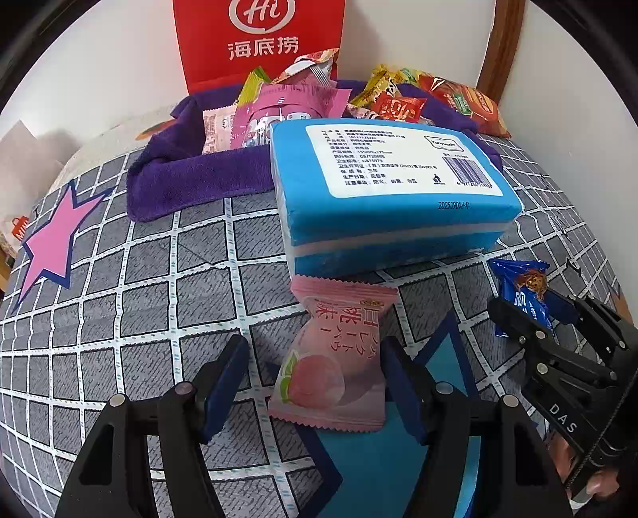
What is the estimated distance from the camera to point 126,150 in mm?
227

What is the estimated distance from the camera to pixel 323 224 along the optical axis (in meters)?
0.098

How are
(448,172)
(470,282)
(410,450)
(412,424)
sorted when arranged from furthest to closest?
(470,282), (448,172), (410,450), (412,424)

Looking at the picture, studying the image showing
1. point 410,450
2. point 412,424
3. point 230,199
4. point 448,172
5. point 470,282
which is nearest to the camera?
point 412,424

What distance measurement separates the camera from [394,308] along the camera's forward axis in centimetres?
13.1

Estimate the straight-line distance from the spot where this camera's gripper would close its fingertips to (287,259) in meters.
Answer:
0.048

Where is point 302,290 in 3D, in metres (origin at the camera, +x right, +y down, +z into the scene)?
(-0.006, 0.007, 0.118)

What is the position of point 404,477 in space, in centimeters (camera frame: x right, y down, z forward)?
(4.3, 9.6, 8.2)

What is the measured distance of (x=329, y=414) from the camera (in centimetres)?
9.6

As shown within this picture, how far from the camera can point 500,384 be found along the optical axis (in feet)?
0.344

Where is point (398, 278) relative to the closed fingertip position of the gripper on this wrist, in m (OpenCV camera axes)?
(0.049, -0.034, 0.008)

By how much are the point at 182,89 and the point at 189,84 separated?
11.4 cm

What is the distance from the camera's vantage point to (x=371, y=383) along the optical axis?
0.329 ft

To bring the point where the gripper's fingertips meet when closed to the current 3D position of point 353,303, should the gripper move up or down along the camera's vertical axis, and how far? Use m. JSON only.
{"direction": "up", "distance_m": 0.022}

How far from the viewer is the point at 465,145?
0.134 metres

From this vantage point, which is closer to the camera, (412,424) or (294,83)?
(412,424)

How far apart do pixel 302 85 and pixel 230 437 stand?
9.73 inches

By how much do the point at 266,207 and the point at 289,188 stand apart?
0.073m

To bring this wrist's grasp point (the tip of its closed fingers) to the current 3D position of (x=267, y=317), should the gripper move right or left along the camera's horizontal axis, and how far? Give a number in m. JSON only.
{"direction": "left", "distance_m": 0.024}

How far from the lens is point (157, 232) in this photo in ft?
0.498

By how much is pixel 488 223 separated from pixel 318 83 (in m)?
0.197

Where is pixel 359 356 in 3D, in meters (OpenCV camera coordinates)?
(0.020, 0.035, 0.104)

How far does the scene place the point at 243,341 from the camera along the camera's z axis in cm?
10.6

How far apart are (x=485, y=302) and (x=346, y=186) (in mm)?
123

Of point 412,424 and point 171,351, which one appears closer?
point 412,424

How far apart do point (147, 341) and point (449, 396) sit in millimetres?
149

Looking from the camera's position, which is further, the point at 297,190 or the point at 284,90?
the point at 284,90
